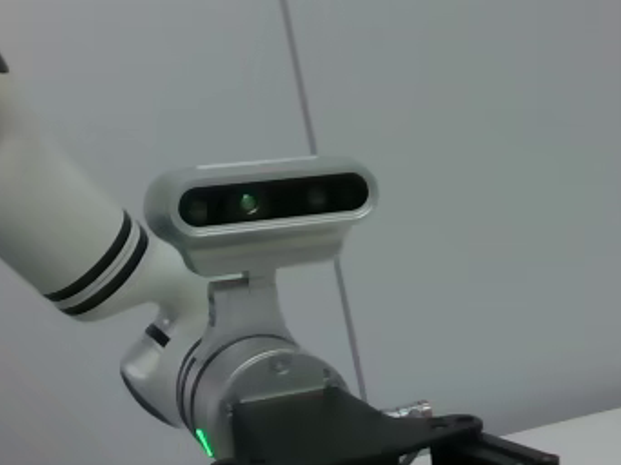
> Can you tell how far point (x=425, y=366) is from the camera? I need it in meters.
It's 0.891 meters away.
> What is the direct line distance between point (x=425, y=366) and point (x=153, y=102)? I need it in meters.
About 0.301 meters apart.
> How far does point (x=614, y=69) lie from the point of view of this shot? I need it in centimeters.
It's 86.8 centimeters away.
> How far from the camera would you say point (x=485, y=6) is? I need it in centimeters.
Roughly 85.3 centimeters.
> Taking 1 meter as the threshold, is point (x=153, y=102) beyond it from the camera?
No.
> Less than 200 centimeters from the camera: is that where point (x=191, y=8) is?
Yes.
